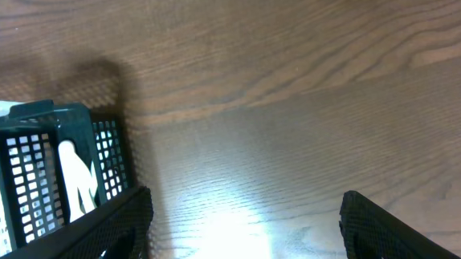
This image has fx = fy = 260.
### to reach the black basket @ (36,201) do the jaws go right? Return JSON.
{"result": false}

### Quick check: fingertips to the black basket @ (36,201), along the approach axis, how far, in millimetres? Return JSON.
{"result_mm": 190}

